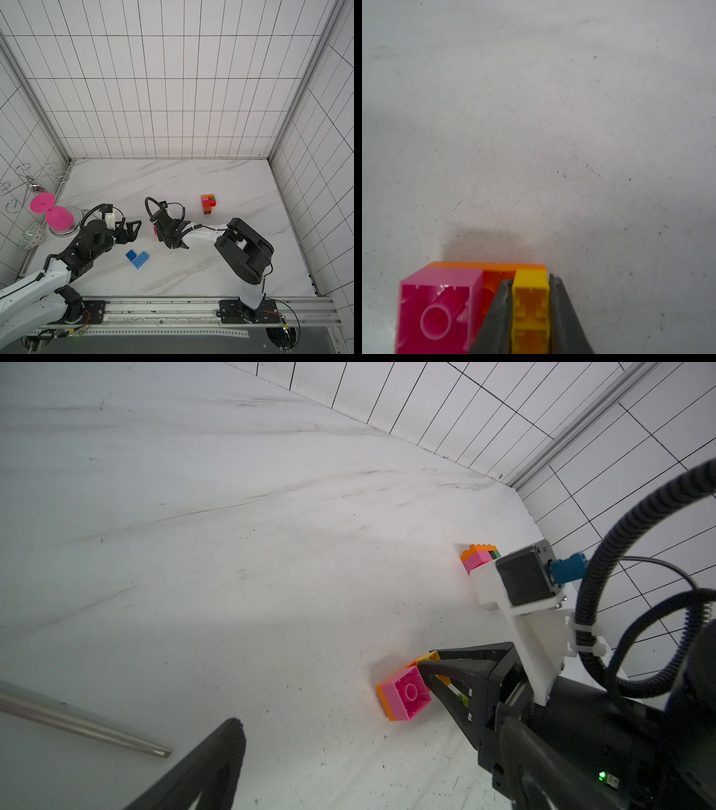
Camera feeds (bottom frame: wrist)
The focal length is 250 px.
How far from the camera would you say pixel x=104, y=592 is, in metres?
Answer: 0.169 m
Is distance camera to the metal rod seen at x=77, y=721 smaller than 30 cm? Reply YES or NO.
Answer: YES
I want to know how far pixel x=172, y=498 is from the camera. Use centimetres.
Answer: 22.2 cm
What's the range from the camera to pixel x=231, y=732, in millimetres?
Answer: 88 mm
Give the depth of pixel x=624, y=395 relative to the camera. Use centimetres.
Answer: 57.6 cm
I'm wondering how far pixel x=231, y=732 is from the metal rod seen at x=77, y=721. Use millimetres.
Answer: 123 mm
